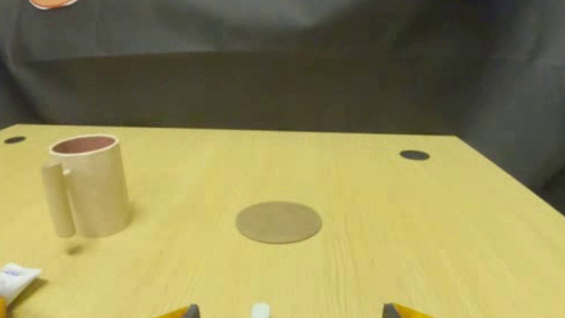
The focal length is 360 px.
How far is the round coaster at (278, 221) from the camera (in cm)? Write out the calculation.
True size ≈ 9.0 cm
Edges: (236, 222), (320, 222)
Size in pixels = 320 - 236 = 84 px
Distance from the camera = focal length × true size / size in pixels = 360 × 9.0 / 84 = 38.6 cm
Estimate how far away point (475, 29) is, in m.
0.61
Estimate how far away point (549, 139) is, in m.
0.64
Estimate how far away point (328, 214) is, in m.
0.40
